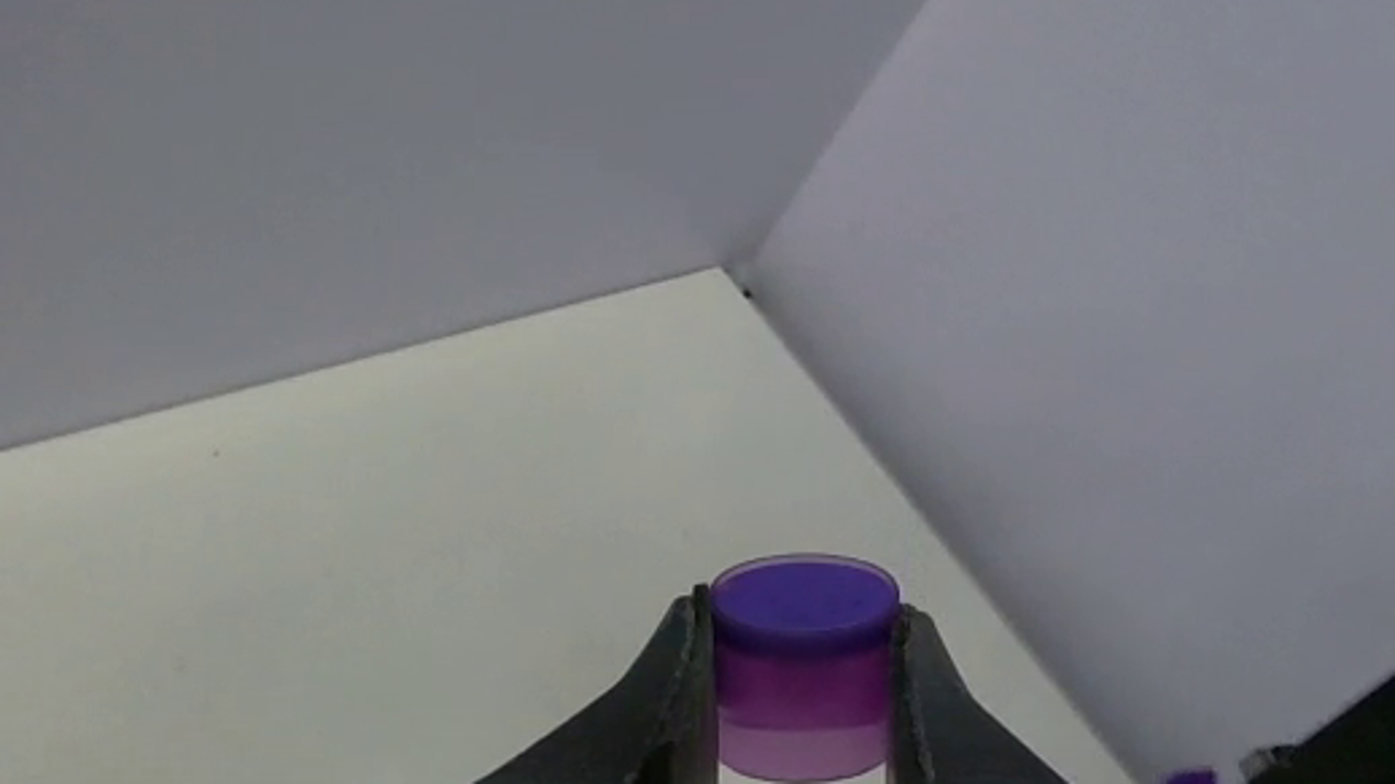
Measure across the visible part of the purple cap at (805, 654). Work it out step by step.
Actual size ≈ 3.1 cm
Edge pixels: (805, 556), (805, 779)
Apparent size = 779 - 556 = 223 px
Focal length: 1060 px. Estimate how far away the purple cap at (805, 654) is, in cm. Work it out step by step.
Depth = focal length × actual size / apparent size = 1060 × 3.1 / 223 = 14.7 cm
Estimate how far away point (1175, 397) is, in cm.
77.8
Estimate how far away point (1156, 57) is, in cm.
70.2
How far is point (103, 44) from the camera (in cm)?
39.9
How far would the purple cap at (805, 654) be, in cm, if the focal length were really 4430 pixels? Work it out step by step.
Depth = focal length × actual size / apparent size = 4430 × 3.1 / 223 = 61.6 cm
